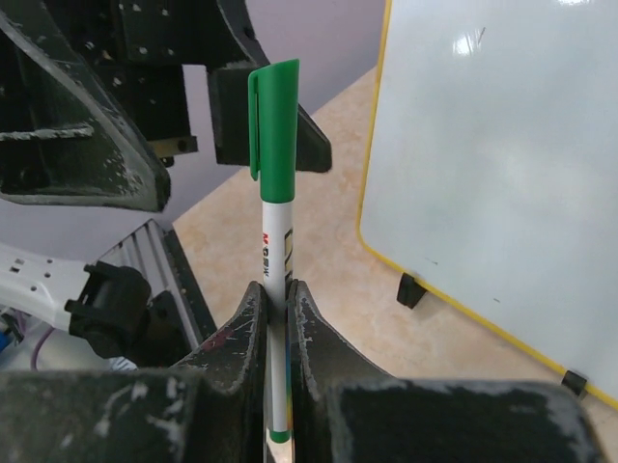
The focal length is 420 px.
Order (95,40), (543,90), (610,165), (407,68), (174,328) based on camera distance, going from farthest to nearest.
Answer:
(174,328)
(407,68)
(543,90)
(610,165)
(95,40)

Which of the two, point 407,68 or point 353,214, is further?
point 353,214

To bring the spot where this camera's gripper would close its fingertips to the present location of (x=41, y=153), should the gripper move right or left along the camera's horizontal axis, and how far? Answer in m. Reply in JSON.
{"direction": "left", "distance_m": 0.090}

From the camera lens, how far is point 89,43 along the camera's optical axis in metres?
0.179

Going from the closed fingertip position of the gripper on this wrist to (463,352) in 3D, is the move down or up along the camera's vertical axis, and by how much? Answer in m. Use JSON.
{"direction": "down", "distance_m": 0.088}

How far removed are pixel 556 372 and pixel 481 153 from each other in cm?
18.6

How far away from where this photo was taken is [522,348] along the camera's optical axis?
1.102 ft

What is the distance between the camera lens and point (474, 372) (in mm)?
366

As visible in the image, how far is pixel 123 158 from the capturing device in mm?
119

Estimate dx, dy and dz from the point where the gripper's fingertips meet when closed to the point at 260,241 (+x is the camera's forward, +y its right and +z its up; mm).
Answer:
(454, -62, 7)

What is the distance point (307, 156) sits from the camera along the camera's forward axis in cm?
17.5

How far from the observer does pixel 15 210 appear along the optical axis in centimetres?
65.7

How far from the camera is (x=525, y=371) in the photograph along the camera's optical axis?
34.9cm

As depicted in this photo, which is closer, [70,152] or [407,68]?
[70,152]

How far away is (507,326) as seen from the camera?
1.125ft

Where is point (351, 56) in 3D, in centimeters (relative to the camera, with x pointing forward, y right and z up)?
(79.1, 7.8, 33.0)

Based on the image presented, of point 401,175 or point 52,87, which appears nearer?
point 52,87

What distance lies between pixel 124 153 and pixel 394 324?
358 millimetres

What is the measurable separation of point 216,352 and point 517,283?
12.07 inches

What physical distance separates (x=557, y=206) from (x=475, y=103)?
0.324ft

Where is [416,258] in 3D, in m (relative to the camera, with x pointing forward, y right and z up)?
(0.409, 0.104, -0.027)

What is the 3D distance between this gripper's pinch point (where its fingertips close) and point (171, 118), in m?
0.119

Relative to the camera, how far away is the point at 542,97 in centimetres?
28.7

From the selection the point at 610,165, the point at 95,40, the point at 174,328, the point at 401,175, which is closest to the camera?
the point at 95,40

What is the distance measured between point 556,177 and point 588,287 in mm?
77

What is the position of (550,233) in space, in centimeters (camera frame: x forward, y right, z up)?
(30.0, 17.1, -0.2)

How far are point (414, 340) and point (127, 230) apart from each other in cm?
57.7
